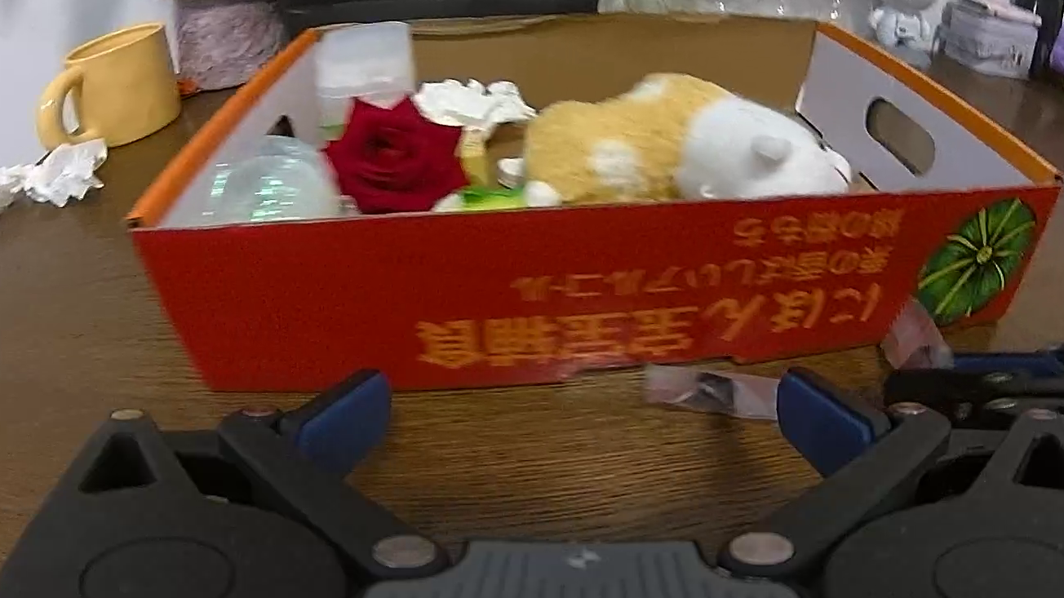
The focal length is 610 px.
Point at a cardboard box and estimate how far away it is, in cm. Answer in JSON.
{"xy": [504, 297], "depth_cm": 17.3}
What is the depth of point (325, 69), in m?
0.241
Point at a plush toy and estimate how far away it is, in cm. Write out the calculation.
Position in the image: (676, 139)
Edge pixels: (525, 141), (813, 134)
Size in pixels = √((813 - 525)² + (141 - 134)²) = 288 px
Actual size ≈ 12.0 cm
Distance from the camera = focal length × actual size / size in pixels = 610 × 12.0 / 288 = 25.4 cm
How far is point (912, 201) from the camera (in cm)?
17.4
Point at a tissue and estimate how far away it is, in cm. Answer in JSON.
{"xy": [64, 175], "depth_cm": 29.8}
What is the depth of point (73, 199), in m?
0.302
